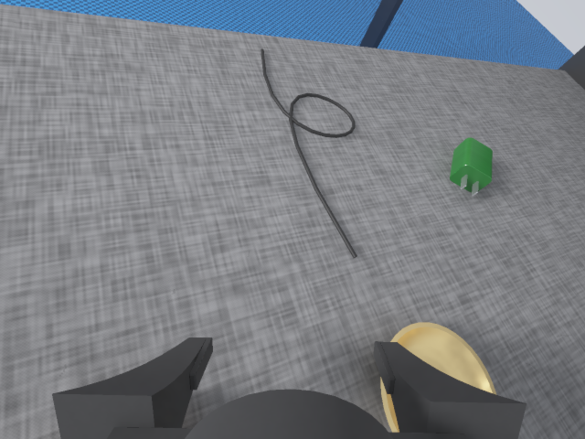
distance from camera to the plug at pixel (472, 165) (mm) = 277
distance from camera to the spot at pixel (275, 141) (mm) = 253
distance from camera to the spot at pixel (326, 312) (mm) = 192
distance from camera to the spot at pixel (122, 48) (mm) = 254
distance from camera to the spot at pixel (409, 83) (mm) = 370
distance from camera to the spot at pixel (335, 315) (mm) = 192
